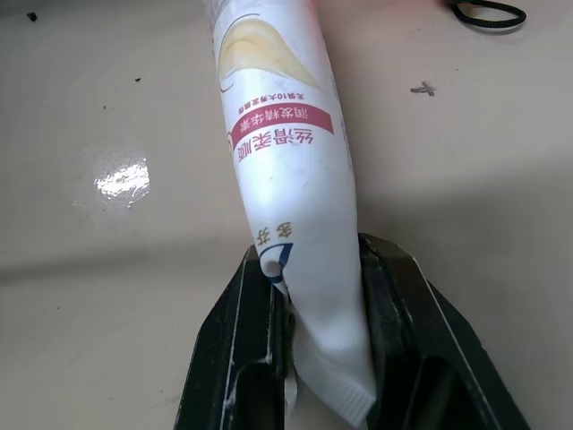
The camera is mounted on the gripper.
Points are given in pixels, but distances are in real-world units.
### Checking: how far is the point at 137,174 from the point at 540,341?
129 mm

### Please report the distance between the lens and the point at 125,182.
125 mm

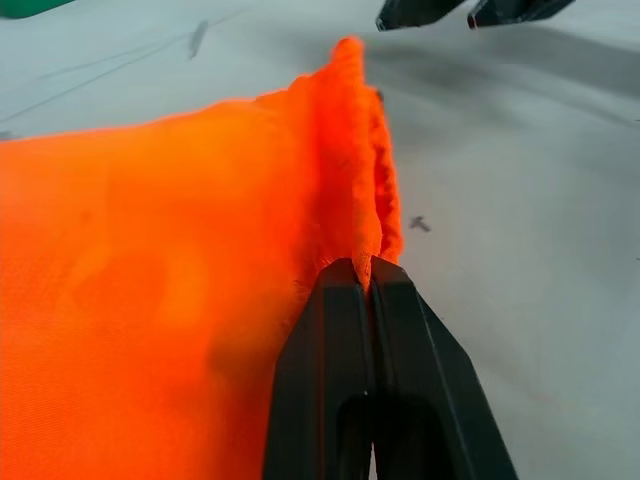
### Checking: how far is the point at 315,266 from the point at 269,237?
18 mm

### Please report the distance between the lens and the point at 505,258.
141 mm

